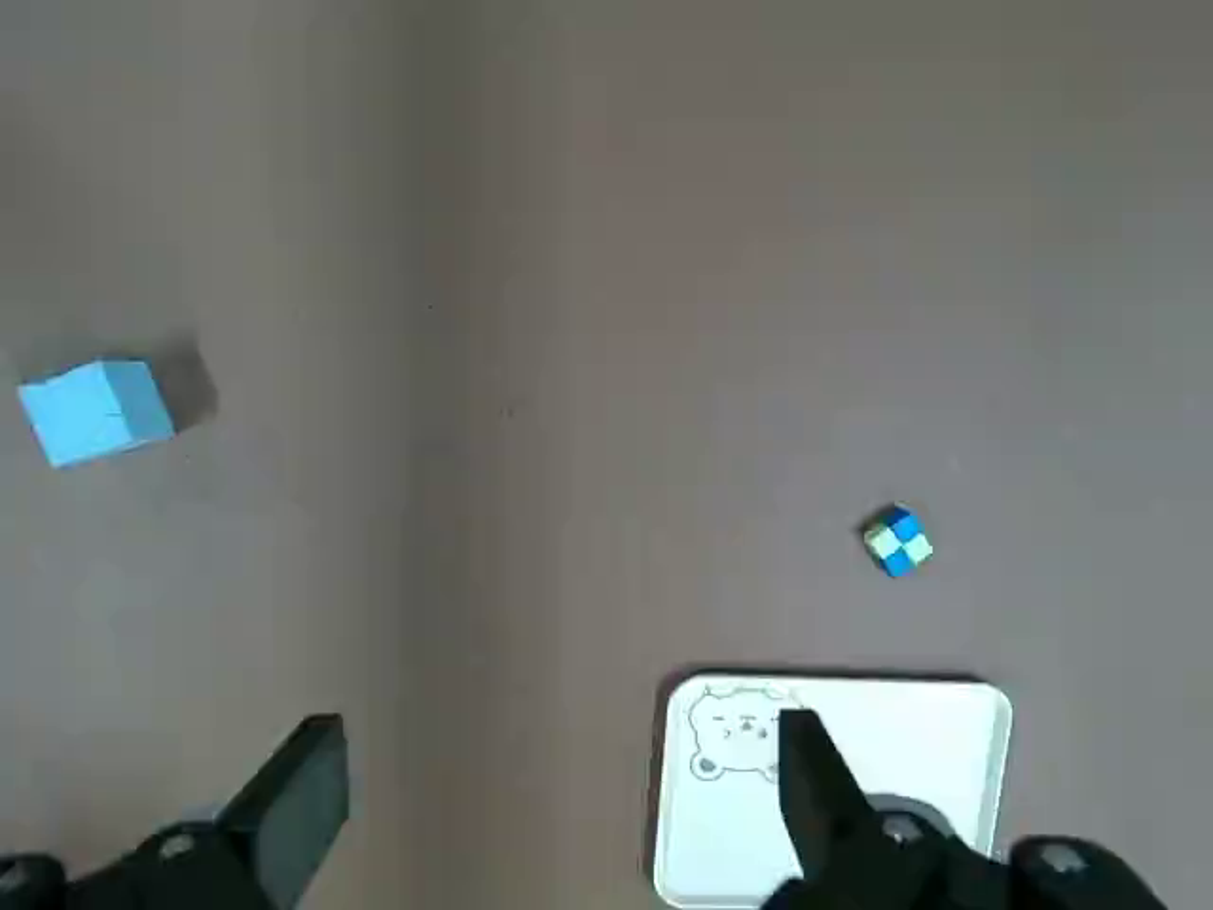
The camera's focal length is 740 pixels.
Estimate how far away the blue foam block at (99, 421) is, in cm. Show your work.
True span ≈ 6.4 cm
Edges: (83, 365), (109, 454)
Span in the image = √((109 − 83)² + (454 − 365)²) = 93 px
Depth = focal length × true span / span in the image = 740 × 6.4 / 93 = 50.9 cm
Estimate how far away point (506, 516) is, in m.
0.595
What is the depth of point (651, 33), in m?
0.545
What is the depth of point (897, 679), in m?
0.639
